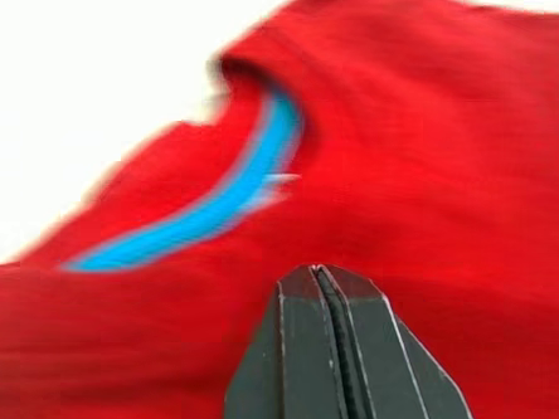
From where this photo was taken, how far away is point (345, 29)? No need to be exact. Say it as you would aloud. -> nineteen centimetres
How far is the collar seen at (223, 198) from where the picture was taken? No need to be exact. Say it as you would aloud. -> thirteen centimetres
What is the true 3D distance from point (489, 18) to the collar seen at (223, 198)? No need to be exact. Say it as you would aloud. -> fourteen centimetres
